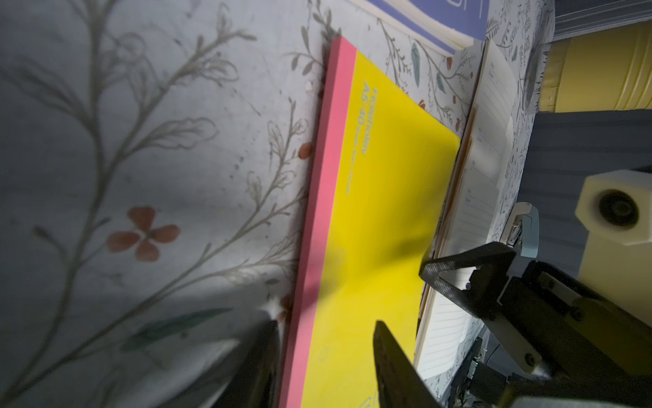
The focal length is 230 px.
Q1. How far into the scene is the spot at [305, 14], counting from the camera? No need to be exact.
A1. roughly 8 cm

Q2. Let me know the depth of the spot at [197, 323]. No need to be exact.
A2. roughly 7 cm

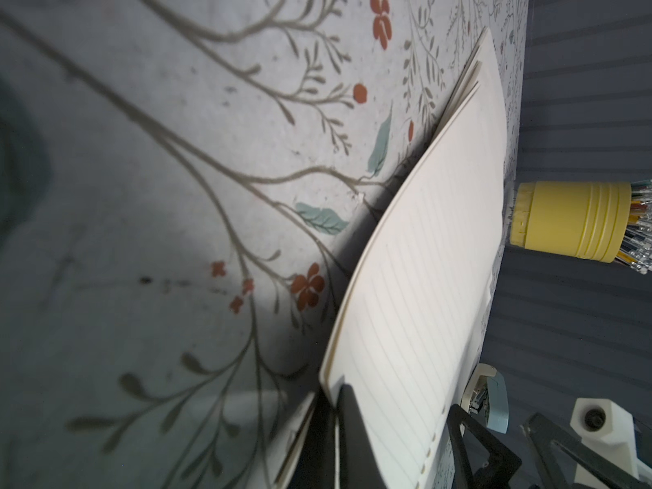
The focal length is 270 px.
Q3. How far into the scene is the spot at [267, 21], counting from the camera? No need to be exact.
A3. roughly 7 cm

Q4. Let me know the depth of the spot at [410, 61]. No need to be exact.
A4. roughly 12 cm

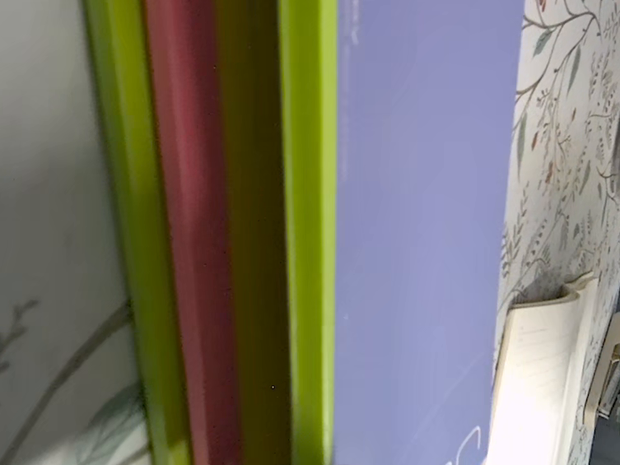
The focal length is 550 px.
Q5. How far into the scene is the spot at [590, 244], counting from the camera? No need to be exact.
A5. roughly 50 cm

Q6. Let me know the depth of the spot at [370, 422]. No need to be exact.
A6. roughly 14 cm

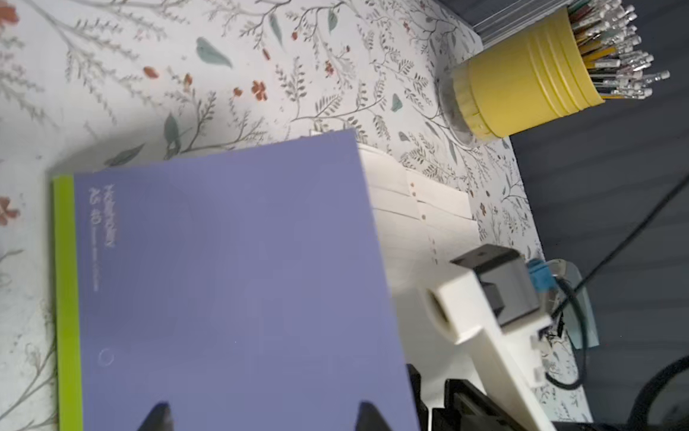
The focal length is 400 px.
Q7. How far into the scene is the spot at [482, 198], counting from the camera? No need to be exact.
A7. roughly 61 cm

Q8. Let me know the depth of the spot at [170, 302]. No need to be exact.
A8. roughly 17 cm

